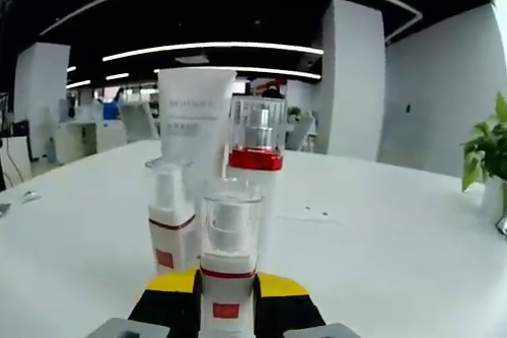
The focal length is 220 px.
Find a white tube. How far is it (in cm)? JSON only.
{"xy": [193, 96], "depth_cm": 14.4}
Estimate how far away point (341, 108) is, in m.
2.22
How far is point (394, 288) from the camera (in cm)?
16.0
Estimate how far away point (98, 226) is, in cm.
26.1
